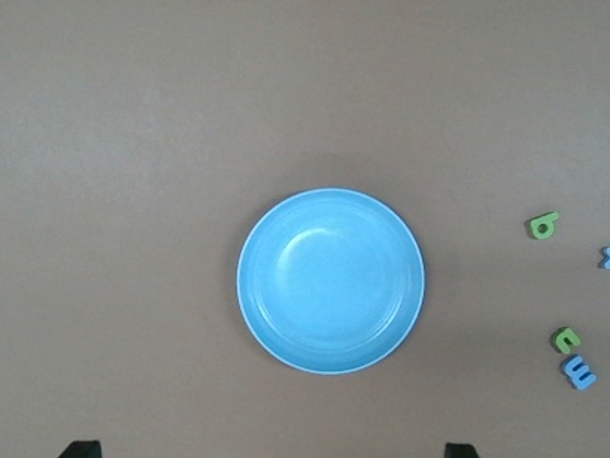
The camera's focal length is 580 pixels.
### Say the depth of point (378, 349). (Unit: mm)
The camera is 623 millimeters from point (378, 349).

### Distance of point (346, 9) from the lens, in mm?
625 millimeters, roughly.

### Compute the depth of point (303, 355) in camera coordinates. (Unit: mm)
It's 630 millimeters away.

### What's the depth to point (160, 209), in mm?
Somewhere near 632 millimeters.

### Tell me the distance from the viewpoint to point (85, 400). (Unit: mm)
The depth is 642 millimeters.

